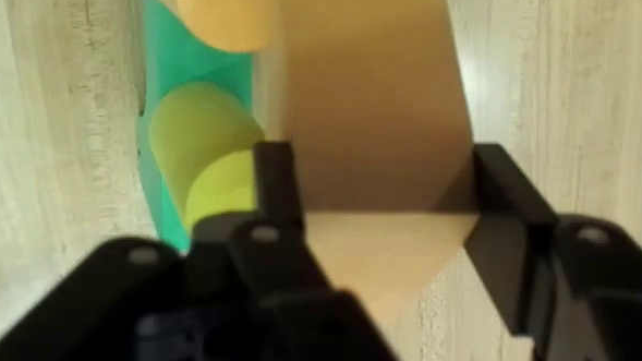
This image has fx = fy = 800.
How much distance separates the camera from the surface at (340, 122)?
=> 16.9 cm
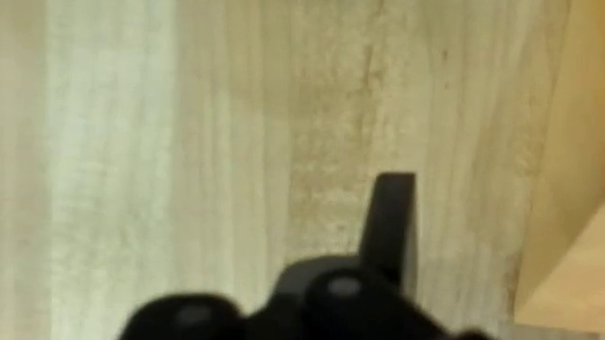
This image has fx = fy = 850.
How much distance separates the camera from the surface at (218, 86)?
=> 19.6 cm
